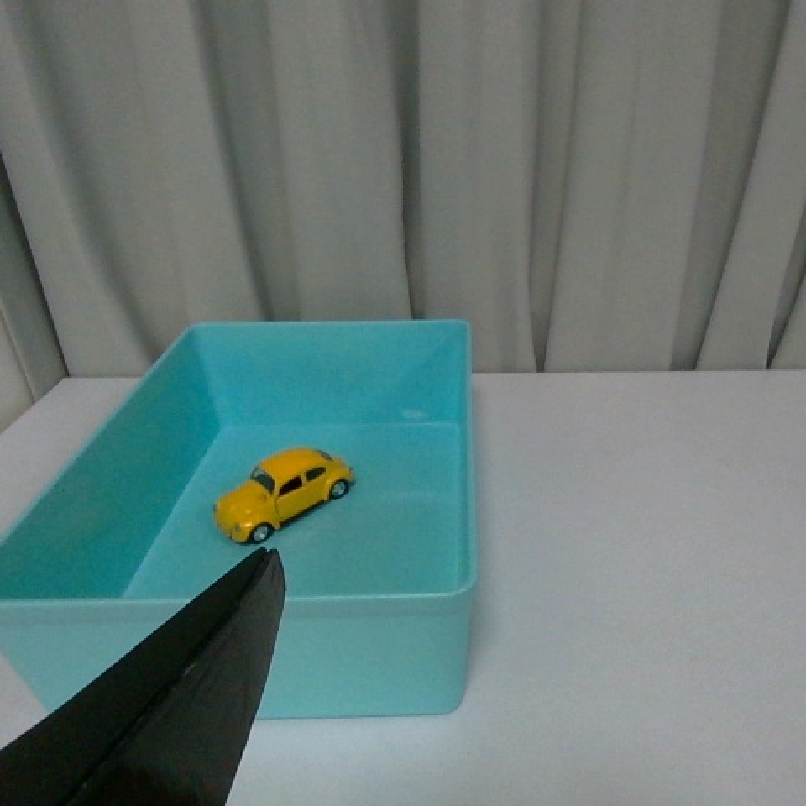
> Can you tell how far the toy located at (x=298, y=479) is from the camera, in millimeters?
464 millimeters.
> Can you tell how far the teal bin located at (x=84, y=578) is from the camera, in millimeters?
398 millimeters.
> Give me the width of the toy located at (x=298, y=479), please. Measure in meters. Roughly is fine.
0.04 meters.
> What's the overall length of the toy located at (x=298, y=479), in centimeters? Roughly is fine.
9 centimeters.
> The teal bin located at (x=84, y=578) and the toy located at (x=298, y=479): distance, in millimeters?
139 millimeters.
